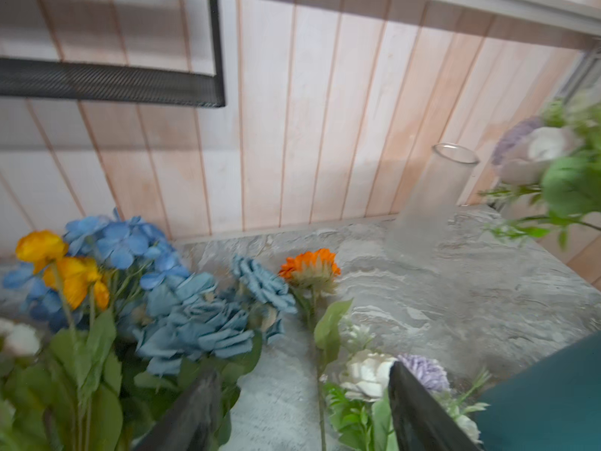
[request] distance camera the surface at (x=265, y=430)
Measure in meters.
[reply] 0.268 m
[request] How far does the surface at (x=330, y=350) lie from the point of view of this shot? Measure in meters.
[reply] 0.321 m
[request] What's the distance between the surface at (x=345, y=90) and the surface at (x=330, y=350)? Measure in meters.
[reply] 0.381 m
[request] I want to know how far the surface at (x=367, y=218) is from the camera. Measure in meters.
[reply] 0.591 m
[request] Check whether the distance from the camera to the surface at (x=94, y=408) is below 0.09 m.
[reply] nope
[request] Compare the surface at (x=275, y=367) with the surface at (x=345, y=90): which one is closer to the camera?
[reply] the surface at (x=275, y=367)
